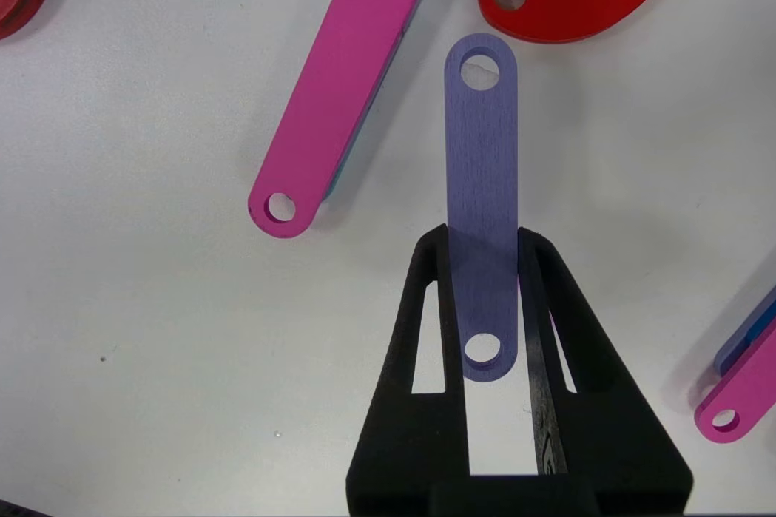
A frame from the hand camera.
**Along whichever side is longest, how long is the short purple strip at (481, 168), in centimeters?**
roughly 9.1 centimeters

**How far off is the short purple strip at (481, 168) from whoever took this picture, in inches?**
roughly 4.7 inches

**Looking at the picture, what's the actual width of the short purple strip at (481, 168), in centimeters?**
roughly 1.8 centimeters

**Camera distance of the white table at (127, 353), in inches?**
roughly 6.9 inches

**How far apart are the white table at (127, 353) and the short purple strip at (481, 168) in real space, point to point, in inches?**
roughly 5.9 inches

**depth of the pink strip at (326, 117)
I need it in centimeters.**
roughly 13.9 centimeters

